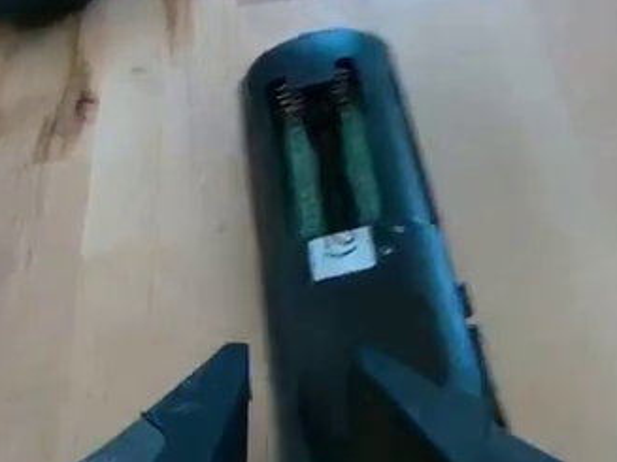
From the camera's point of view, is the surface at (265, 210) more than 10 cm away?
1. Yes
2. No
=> 1.
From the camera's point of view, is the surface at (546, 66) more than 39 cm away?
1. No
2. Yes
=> 1.
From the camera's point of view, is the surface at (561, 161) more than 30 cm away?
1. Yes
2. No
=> 2.
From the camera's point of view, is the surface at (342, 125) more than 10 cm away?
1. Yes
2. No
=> 1.
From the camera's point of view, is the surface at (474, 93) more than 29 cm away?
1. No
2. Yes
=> 1.
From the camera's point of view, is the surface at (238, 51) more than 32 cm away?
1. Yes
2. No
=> 2.
